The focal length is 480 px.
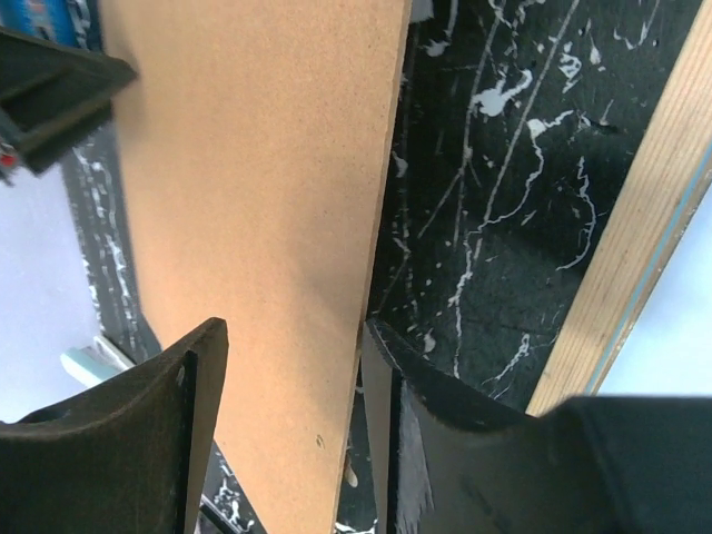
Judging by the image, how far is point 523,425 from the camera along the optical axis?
0.04m

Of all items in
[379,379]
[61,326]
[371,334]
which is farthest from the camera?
[61,326]

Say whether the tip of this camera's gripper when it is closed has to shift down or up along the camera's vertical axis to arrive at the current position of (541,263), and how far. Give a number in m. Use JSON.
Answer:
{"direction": "up", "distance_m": 0.021}

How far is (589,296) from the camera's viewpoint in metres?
0.16

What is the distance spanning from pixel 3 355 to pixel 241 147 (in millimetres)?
469

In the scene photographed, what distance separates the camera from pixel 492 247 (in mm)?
192

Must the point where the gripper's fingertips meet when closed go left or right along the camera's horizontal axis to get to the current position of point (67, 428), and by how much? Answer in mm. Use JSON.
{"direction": "left", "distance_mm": 17}

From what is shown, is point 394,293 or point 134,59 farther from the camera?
point 134,59

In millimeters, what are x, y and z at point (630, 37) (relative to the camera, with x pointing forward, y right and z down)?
(143, 77, -65)

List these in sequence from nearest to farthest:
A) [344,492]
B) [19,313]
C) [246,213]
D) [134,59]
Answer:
[246,213] → [134,59] → [344,492] → [19,313]

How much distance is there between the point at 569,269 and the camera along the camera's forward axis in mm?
176

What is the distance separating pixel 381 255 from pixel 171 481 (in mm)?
157

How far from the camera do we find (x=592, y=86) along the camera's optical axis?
153 mm

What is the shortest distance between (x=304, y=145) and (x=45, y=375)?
0.53m

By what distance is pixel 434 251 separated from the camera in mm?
210

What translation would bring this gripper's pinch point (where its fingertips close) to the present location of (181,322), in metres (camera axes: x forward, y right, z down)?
(0.186, -0.104, 0.020)

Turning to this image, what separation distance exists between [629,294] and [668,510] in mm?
132

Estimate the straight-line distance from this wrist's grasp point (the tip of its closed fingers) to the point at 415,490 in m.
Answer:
0.08

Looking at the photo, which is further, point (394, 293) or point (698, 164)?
point (394, 293)

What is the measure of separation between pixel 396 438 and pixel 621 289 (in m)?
0.10

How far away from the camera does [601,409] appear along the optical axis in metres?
0.04

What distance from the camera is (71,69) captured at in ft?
0.83

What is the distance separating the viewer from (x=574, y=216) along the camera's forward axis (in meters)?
0.17

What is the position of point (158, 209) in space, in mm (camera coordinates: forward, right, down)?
(319, -135, -39)

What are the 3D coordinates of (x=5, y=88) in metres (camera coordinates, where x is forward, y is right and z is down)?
(0.229, -0.178, -0.091)

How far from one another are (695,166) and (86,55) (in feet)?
0.94
